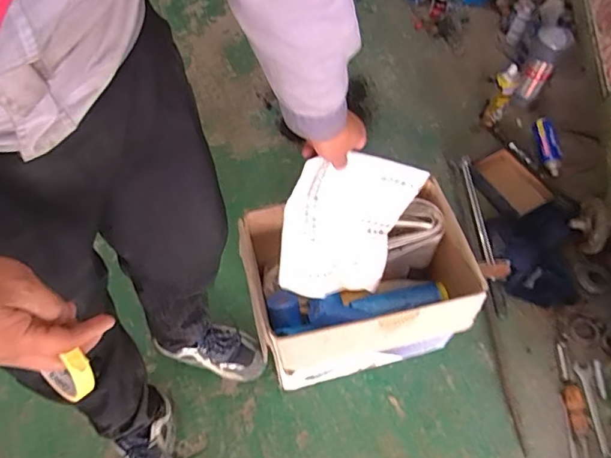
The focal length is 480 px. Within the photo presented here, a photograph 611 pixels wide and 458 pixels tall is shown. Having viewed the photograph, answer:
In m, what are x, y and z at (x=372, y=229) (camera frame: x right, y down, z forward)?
(0.119, 0.002, 0.847)

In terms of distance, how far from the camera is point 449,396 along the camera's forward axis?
3.568 ft

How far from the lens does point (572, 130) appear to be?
1.537m

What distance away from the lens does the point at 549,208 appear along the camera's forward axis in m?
1.373

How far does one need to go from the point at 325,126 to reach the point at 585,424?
91.1 cm

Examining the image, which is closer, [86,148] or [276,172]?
[86,148]

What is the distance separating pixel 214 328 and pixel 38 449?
0.444 m

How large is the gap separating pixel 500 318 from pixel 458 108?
726 mm

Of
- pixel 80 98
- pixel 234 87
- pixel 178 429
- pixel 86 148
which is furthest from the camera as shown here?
pixel 234 87

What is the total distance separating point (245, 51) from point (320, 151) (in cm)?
118.1

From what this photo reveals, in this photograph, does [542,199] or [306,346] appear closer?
[306,346]

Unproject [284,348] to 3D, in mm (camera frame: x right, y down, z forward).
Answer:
(-38, 211, 841)

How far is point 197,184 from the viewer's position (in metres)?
0.675

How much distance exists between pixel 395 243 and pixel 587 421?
60.0 centimetres

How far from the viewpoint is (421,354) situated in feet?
3.679

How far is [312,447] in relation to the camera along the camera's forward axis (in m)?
1.029

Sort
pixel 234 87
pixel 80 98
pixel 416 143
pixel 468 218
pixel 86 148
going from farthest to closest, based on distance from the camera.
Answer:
1. pixel 234 87
2. pixel 416 143
3. pixel 468 218
4. pixel 86 148
5. pixel 80 98

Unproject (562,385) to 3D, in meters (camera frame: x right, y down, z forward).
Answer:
(0.581, 0.354, 1.079)

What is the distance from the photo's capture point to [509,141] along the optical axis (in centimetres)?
149.9

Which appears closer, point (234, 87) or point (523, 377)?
point (523, 377)

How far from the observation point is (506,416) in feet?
3.482

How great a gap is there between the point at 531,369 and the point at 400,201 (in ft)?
1.995

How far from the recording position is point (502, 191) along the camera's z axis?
1.419 metres
